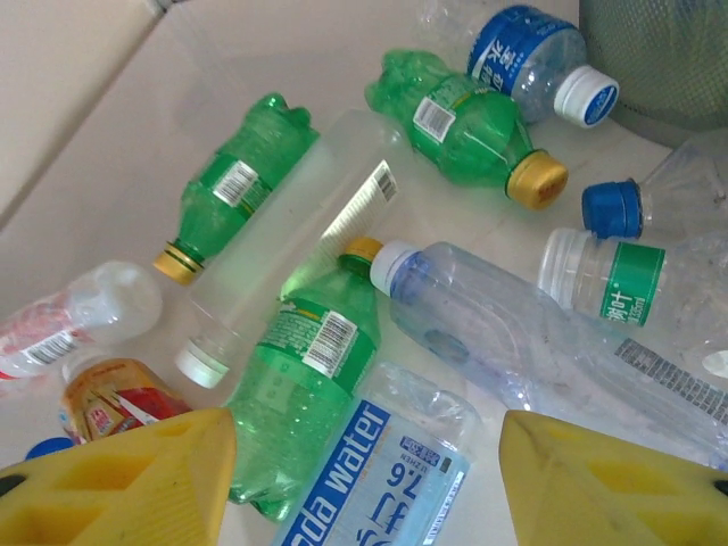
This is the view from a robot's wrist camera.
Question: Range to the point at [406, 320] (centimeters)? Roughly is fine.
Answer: 24cm

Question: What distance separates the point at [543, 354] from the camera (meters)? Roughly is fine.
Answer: 0.19m

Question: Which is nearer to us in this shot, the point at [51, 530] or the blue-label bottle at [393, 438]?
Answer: the point at [51, 530]

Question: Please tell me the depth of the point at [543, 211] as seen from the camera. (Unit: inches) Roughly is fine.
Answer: 11in

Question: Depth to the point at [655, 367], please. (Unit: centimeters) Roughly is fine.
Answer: 17cm

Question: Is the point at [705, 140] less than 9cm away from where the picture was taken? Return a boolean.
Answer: false

